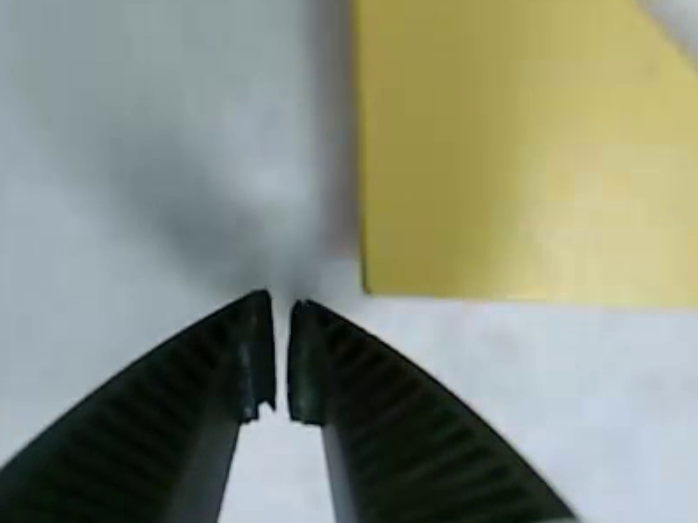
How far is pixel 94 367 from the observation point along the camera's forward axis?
13.1 cm

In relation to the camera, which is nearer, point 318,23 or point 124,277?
point 318,23

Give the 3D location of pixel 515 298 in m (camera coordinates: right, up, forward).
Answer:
(0.023, -0.005, 0.114)

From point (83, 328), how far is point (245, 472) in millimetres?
38

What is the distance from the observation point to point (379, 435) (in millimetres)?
95

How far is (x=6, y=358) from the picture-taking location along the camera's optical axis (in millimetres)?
132

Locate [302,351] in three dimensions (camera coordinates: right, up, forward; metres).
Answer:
(-0.007, -0.012, 0.112)

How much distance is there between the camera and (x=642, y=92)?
0.321 feet

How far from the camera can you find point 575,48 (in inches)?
3.76

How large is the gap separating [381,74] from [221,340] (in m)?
0.043

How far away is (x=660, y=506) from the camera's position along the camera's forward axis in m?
0.133

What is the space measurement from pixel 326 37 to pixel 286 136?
0.048 feet

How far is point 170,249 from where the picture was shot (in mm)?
117

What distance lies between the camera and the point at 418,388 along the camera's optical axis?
10.2cm

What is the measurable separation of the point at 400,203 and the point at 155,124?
0.035 metres

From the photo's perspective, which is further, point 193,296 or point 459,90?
point 193,296

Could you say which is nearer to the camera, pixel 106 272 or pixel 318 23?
pixel 318 23

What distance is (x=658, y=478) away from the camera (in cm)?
13.0

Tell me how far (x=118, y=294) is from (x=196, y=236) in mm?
18

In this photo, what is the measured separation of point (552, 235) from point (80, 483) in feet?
0.218

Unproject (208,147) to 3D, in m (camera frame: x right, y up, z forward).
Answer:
(-0.019, 0.016, 0.107)
